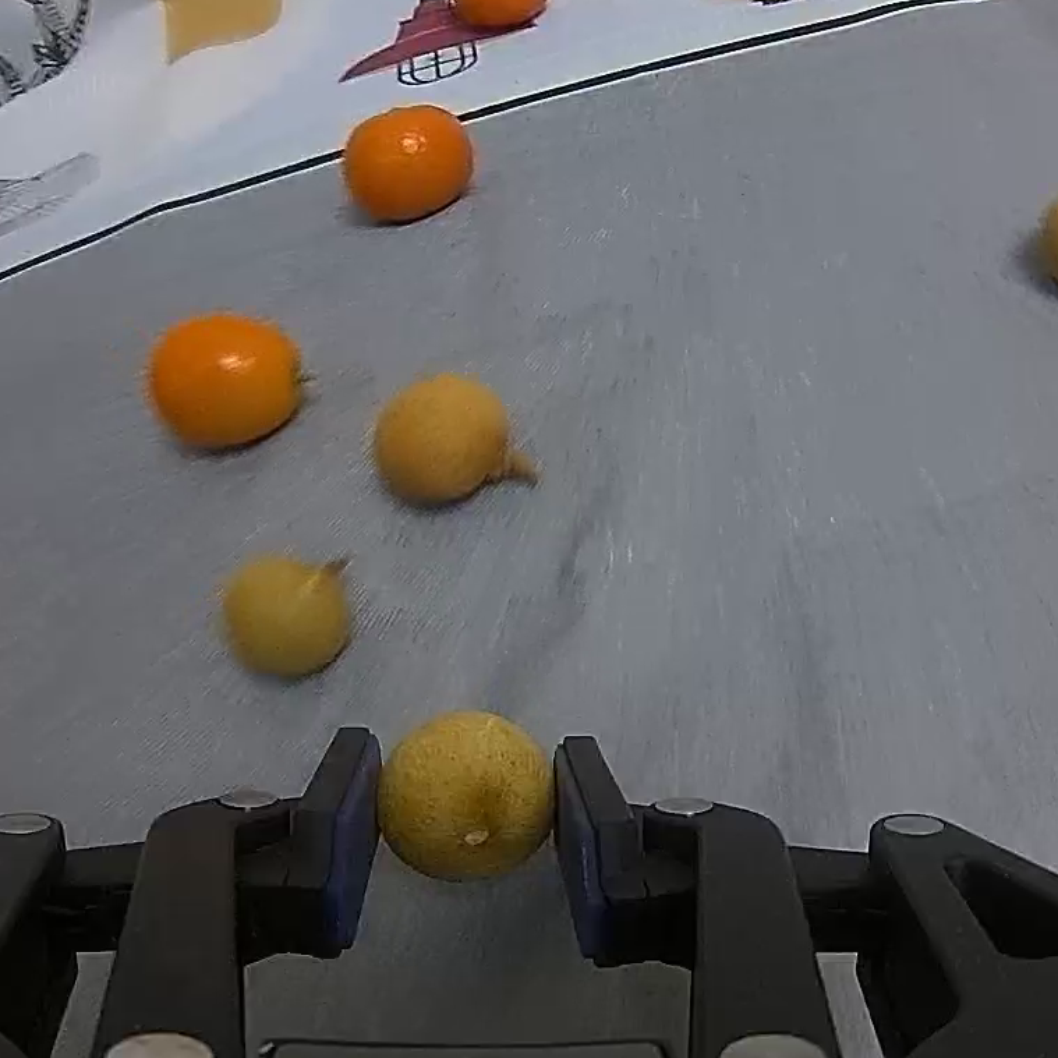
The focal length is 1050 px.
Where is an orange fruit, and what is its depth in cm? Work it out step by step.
Pixel: (219, 377)
Opposite edges: (224, 312), (224, 448)
Size in the image = 448 − 312 = 136 px
Physical size ≈ 3.6 cm
Distance from the camera = focal length × physical size ÷ size in the image = 1050 × 3.6 ÷ 136 = 27.8 cm
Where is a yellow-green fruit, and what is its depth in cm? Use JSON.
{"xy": [467, 803], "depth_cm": 12.8}
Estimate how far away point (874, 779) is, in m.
0.167
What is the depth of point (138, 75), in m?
0.447
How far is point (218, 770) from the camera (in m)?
0.209
